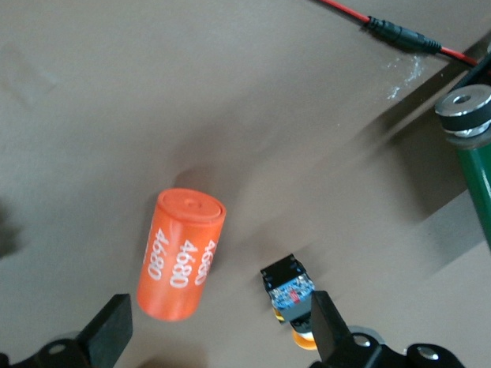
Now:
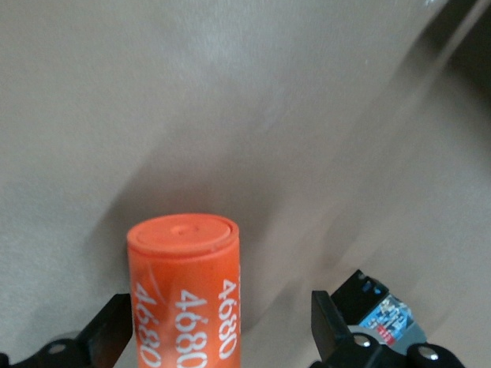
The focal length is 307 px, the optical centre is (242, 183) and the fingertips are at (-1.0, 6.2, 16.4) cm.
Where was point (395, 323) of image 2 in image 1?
[303, 291]
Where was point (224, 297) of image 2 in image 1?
[207, 250]
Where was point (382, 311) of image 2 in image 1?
[297, 282]
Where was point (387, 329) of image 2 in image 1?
[297, 293]
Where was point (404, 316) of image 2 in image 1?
[309, 288]
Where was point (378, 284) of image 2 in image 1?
[300, 266]
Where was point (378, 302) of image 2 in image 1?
[296, 276]
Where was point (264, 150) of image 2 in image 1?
[255, 163]
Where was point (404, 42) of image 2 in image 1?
[366, 118]
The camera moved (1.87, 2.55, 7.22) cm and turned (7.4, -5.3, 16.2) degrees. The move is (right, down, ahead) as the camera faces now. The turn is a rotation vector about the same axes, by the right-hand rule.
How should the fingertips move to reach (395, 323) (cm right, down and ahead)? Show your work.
In image 1: (303, 291)
Lens distortion: small, but the shift is too small to rely on once the turn is undone
Estimated depth: about 15.6 cm
Right of the camera: about 7.9 cm
Down from the camera: about 7.2 cm
From the fingertips = (right, down, depth) - fingertips = (7.9, 7.2, 15.6) - (-1.0, 6.2, 16.4) = (8.9, 1.0, -0.8) cm
Would closing now pinch that exact spot? no
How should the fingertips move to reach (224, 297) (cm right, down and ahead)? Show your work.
In image 1: (207, 250)
Lens distortion: small
Corrected for the turn = (207, 250) rotated by (-7.4, 5.3, -16.2) degrees = (261, 296)
Disparity in x = 261 - 224 = 37 px
Pixels from centre = 261 - 242 = 19 px
Depth = (focal length * move right - pixels from centre * move ahead) / disparity = (307 * 1.87 - 19 * 7.22) / 37 = (574.09 - 137.18) / 37 = 436.91 / 37 = 11.8 cm
Right of the camera = (x - centre x) * depth / focal length = (224 - 242) * 11.8 / 307 = -0.7 cm
Down from the camera = (y - centre y) * depth / focal length = (297 - 183) * 11.8 / 307 = 4.4 cm
From the fingertips = (right, down, depth) - fingertips = (-0.7, 4.4, 11.8) - (-1.0, 6.2, 16.4) = (0.3, -1.8, -4.6) cm
Would closing now pinch that exact spot? no
